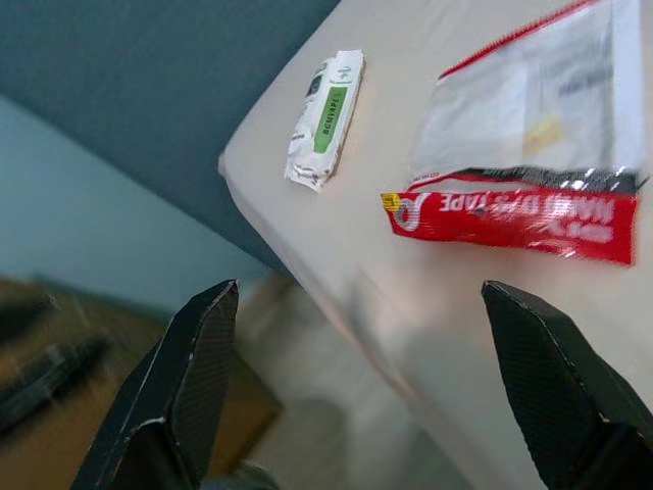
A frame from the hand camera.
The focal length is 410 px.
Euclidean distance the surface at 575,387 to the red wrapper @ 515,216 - 14.2 cm
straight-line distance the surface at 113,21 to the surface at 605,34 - 37.7 cm
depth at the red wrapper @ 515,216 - 19.9 cm
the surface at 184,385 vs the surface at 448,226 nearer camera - the surface at 184,385
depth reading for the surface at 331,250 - 29.2 cm
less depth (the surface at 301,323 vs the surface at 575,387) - the surface at 575,387
